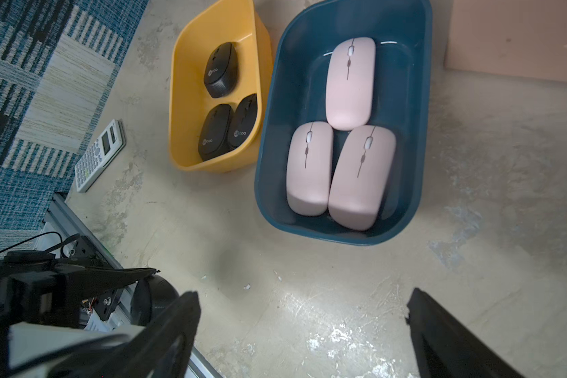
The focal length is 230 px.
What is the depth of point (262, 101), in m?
0.280
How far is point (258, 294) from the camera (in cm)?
29.8
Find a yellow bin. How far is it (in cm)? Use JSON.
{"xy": [229, 22], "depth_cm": 37.1}
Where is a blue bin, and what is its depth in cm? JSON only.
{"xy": [384, 12], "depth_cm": 24.9}
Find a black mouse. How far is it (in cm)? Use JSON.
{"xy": [222, 68], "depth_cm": 37.0}
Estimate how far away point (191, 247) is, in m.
0.365
